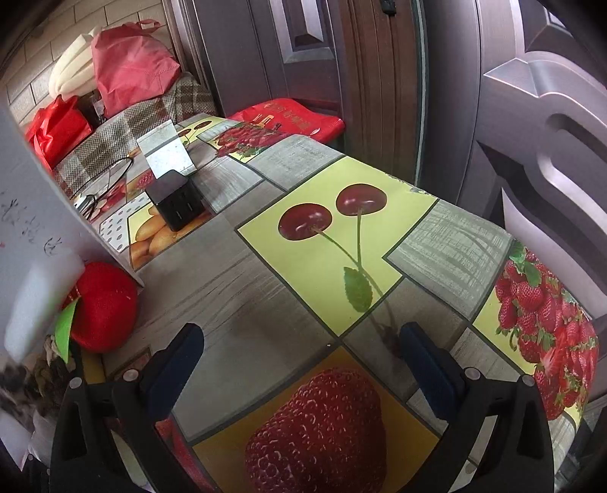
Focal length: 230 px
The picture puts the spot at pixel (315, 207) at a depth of 17.7 cm.
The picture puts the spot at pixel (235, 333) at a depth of 12.5 cm.
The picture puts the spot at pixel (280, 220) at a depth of 17.8 cm.
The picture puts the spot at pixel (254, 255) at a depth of 16.0 cm.
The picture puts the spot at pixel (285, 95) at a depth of 59.7 cm.
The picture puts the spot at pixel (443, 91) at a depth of 25.3 cm.
